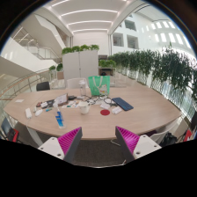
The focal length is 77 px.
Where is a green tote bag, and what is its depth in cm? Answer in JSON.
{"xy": [96, 85], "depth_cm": 98.8}
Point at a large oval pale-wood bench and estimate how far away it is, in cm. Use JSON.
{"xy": [132, 119], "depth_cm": 61.0}
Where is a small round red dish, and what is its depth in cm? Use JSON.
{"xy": [105, 112], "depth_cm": 72.0}
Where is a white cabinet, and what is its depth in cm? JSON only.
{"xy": [80, 63], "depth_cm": 294.8}
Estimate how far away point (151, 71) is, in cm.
228.3
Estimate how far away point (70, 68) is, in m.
2.98
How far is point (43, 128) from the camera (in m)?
0.47
